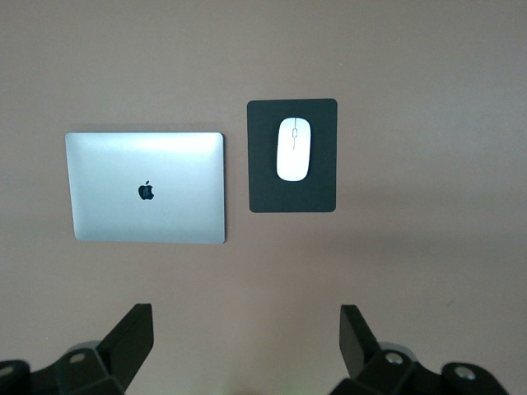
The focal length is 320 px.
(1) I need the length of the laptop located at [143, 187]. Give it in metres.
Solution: ~0.303m
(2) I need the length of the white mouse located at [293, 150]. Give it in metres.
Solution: ~0.113m
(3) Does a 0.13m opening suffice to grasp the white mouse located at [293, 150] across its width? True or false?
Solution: true
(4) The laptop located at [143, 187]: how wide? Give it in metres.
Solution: ~0.210m
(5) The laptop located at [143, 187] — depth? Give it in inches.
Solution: ~23.9in
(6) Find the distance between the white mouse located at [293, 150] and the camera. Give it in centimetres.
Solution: ~57.1cm
